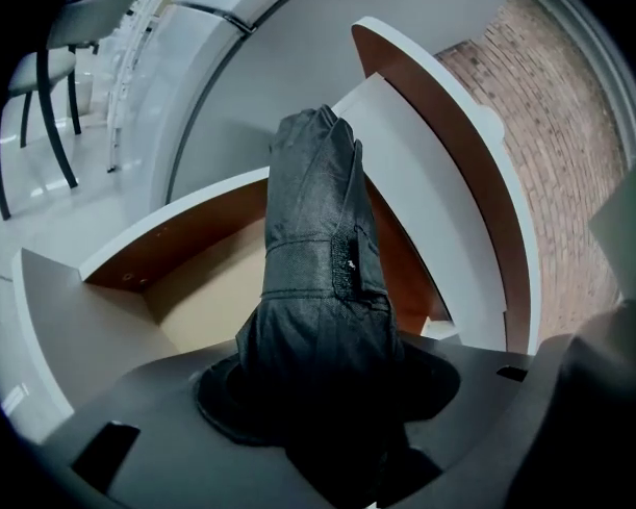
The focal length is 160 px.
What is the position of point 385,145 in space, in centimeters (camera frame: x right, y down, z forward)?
(6.4, -10.5, 12.5)

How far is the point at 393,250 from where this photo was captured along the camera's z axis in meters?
0.19

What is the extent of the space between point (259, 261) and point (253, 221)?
0.193 ft

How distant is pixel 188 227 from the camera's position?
0.12 meters

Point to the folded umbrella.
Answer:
[315, 228]

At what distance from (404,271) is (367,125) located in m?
0.18

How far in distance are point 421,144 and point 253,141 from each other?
390mm

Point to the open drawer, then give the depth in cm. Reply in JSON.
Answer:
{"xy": [186, 234], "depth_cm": 12.6}

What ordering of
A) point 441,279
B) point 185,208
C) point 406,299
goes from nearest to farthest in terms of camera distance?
point 185,208 < point 441,279 < point 406,299

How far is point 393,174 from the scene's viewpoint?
0.13 metres

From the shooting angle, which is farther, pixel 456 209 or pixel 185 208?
pixel 456 209

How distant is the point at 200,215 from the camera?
11.8 centimetres

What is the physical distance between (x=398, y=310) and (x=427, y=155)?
0.23 m

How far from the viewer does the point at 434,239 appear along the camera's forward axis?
5.51 inches

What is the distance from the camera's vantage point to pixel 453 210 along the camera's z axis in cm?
12.2

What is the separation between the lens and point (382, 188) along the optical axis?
0.467ft

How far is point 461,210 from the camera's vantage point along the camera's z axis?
119 millimetres

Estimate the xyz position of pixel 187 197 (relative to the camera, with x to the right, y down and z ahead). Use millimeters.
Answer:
(-102, -44, 100)

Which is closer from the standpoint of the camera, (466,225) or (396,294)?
(466,225)
